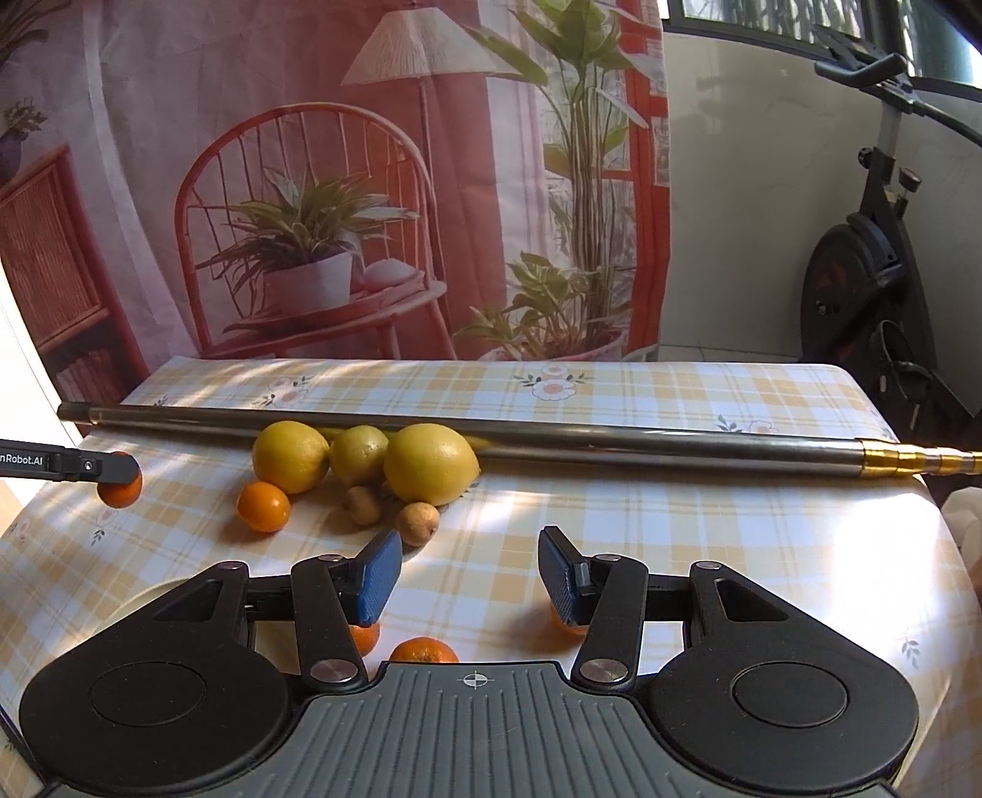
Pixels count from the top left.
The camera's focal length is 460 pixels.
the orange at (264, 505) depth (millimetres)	294
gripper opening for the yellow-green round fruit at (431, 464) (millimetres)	62
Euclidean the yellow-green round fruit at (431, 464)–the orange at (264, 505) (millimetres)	123
